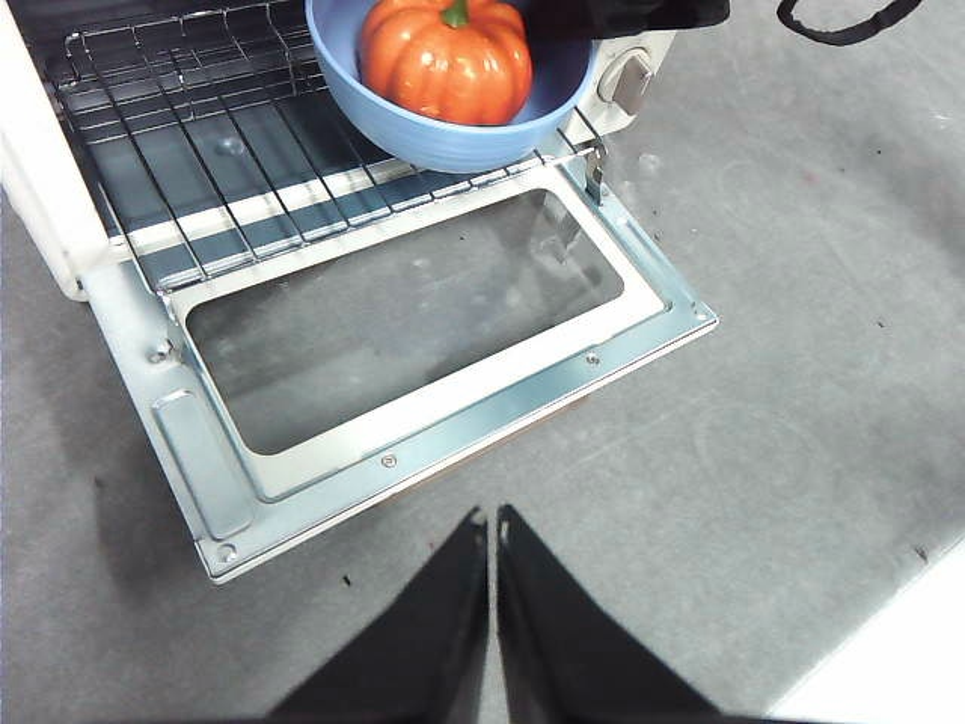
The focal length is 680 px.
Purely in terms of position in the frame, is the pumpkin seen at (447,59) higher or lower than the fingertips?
higher
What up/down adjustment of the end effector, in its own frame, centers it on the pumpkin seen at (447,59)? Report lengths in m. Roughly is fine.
up: 0.09 m
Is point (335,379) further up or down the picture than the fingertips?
up
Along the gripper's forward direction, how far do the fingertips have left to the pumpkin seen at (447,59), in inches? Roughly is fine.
9 in
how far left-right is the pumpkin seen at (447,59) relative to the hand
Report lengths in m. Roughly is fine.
left: 0.02 m
